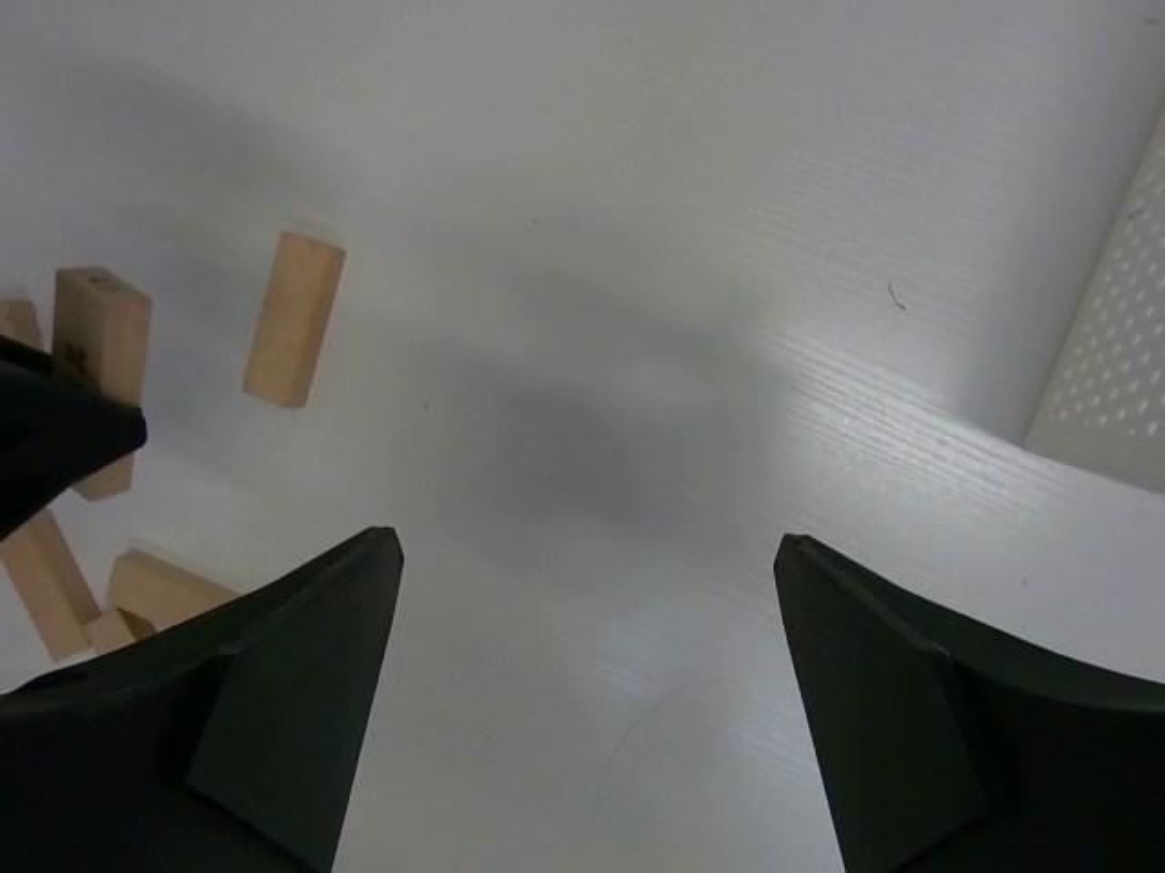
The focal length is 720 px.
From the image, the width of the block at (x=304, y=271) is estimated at three centimetres.
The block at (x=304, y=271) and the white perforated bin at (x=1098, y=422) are thirty-one centimetres apart.
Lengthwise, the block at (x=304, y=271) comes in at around seven centimetres.
